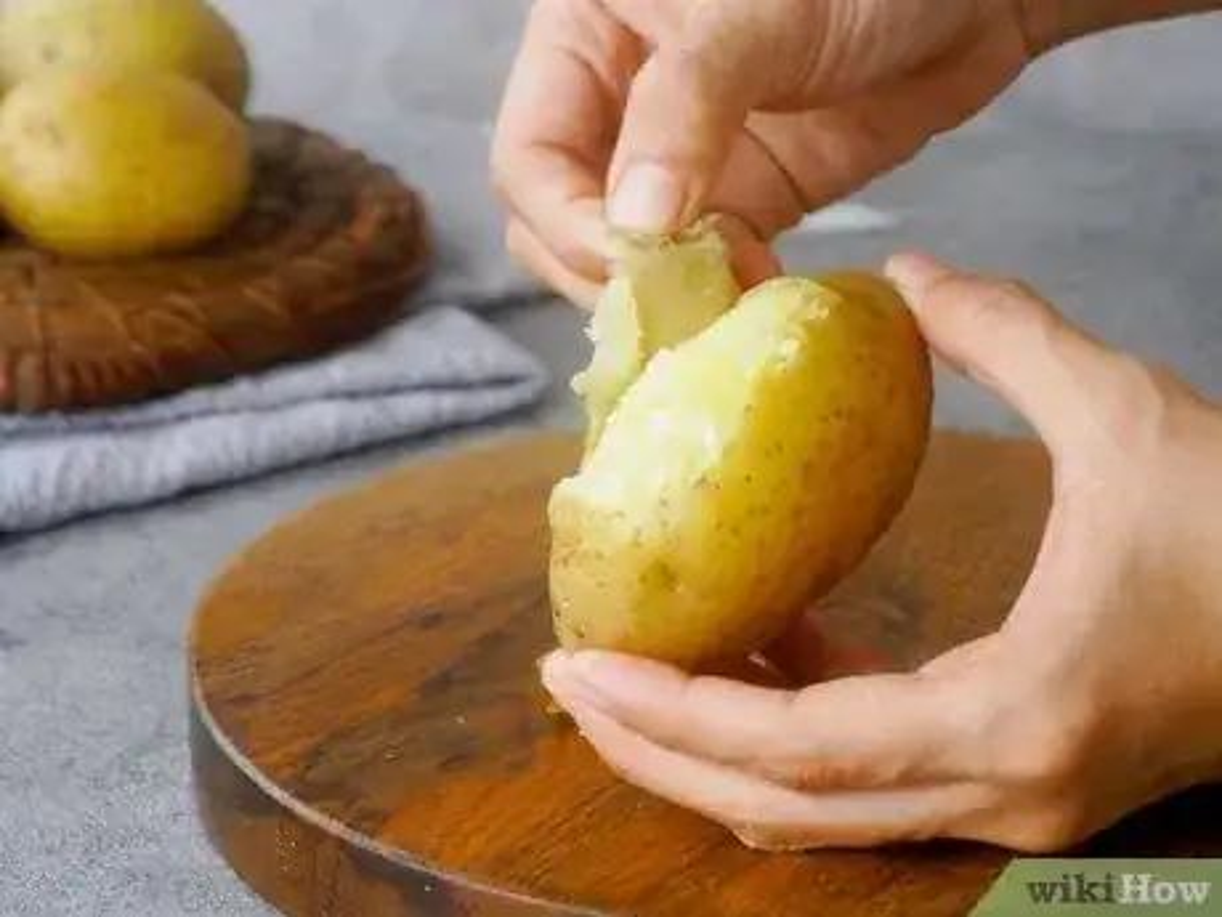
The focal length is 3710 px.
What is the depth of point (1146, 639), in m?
0.68
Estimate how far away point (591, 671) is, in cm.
70.3
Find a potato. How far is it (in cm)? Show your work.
Location: (742, 474)
Edges: (575, 647), (904, 304)
Size in pixels = sqrt((904 - 575)^2 + (647 - 304)^2) = 475 px
Real size: about 9.0 cm
Depth = focal length * real size / size in pixels = 3710 * 9.0 / 475 = 70.3 cm
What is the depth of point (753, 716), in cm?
68.5
